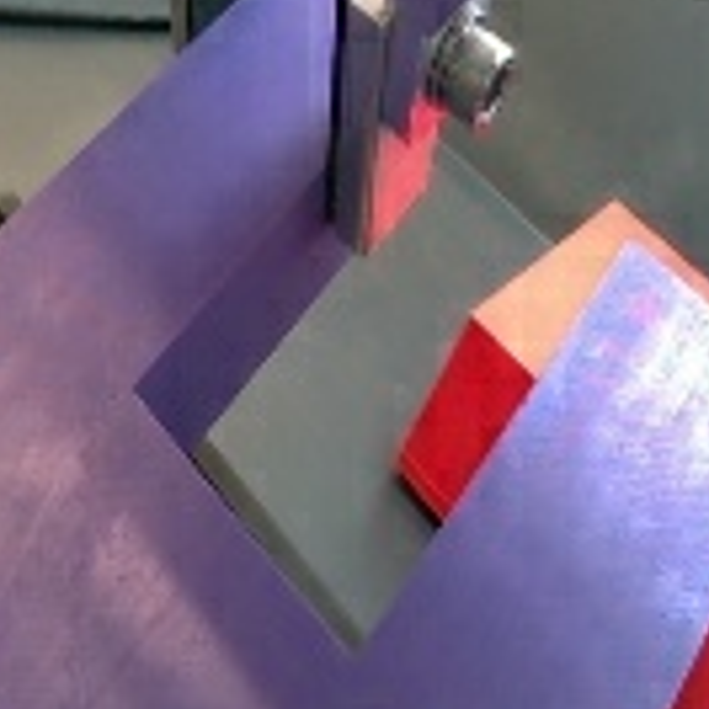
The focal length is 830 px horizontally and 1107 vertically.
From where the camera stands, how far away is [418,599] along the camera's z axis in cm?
15.1

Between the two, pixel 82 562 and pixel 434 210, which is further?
pixel 434 210

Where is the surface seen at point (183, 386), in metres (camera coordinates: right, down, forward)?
(-0.036, 0.005, 0.175)

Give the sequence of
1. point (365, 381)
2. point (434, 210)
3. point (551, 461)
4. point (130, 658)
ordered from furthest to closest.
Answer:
1. point (434, 210)
2. point (365, 381)
3. point (551, 461)
4. point (130, 658)

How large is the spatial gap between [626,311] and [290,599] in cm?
8.1

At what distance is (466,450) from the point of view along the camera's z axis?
0.274m

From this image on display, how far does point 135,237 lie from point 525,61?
0.427 meters

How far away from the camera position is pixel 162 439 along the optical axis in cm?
15.7

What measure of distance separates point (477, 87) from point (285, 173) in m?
0.043

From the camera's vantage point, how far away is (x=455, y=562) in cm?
15.4

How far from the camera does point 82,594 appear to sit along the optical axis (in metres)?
0.144

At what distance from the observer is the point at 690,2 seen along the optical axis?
515 mm

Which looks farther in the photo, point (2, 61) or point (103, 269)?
point (2, 61)

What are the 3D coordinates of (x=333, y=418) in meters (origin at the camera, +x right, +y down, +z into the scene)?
(-0.008, 0.016, 0.293)

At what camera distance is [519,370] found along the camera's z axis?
261mm

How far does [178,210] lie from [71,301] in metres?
0.027

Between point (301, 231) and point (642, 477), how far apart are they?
0.079 m

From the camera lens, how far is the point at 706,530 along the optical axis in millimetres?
159

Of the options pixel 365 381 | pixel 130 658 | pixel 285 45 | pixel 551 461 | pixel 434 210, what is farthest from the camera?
pixel 434 210

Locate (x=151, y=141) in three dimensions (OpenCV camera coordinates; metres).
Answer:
(-0.046, -0.036, 0.183)

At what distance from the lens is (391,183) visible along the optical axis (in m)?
0.185

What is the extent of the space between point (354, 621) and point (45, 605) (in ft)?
0.364

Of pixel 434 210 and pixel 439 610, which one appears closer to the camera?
pixel 439 610
